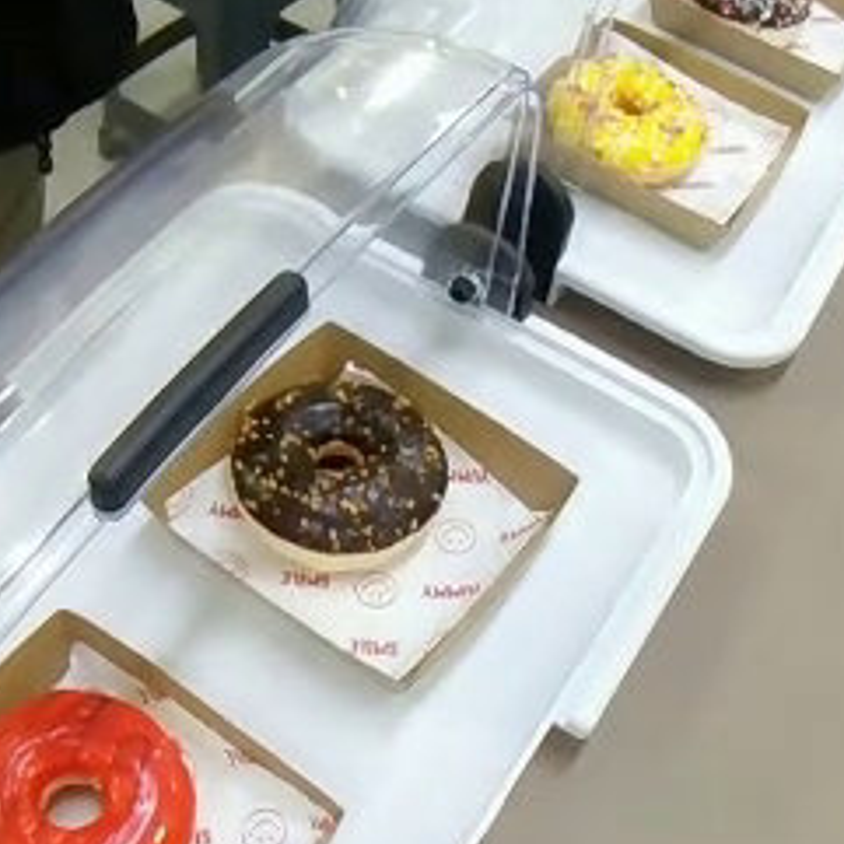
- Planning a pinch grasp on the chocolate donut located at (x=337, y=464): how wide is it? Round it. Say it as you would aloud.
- nine centimetres
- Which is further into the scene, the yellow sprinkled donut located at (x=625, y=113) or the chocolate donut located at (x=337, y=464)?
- the yellow sprinkled donut
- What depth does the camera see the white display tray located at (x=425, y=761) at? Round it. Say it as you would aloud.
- fifty centimetres
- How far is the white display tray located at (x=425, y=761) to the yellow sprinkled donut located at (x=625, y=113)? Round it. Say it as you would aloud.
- forty centimetres
